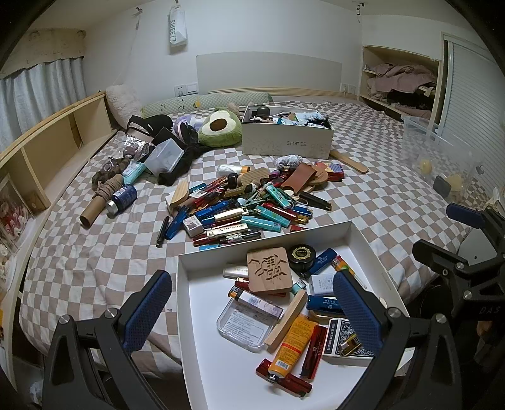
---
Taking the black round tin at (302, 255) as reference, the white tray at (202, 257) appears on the left side in the photo.
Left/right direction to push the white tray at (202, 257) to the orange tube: right.
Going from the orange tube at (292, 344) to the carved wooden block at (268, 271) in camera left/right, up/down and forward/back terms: 0.027 metres to the left, 0.083 metres up and 0.072 metres forward.
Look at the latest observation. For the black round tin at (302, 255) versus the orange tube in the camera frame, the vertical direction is up.
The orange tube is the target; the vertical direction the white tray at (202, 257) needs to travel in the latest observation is down.
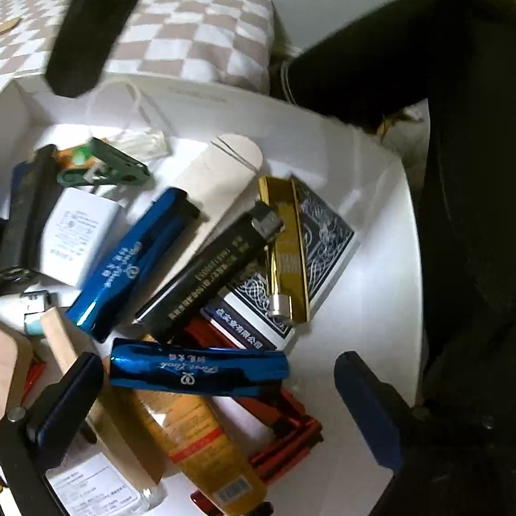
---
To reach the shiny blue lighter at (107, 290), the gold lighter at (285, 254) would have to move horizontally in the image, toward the left.
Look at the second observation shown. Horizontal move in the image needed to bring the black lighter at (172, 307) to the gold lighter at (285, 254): right.
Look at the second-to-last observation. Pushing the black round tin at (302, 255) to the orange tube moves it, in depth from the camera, closer
